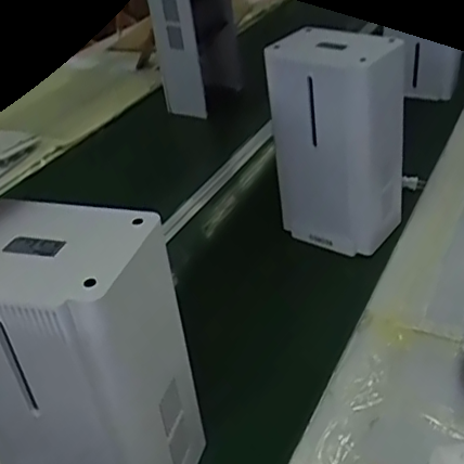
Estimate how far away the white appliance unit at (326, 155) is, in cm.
107.2
